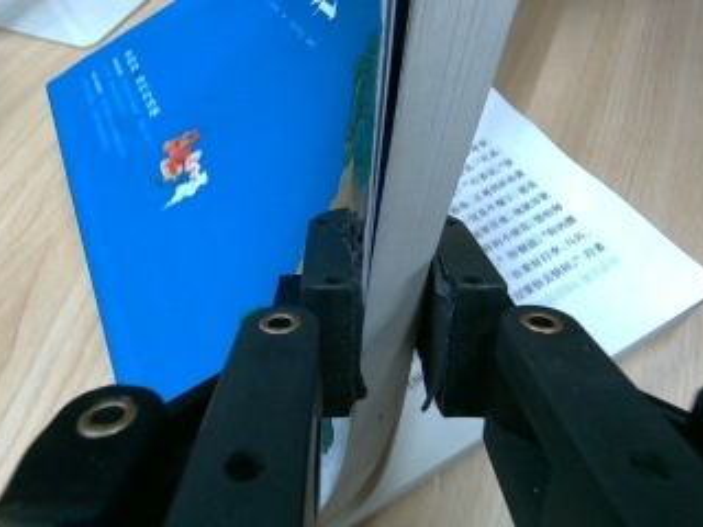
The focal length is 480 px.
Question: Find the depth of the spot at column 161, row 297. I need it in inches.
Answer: 6.0

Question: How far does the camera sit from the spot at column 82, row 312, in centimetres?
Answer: 19.2

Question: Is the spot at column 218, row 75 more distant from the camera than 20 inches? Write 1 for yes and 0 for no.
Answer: 0

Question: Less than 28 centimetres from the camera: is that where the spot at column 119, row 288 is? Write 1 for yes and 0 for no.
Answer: 1

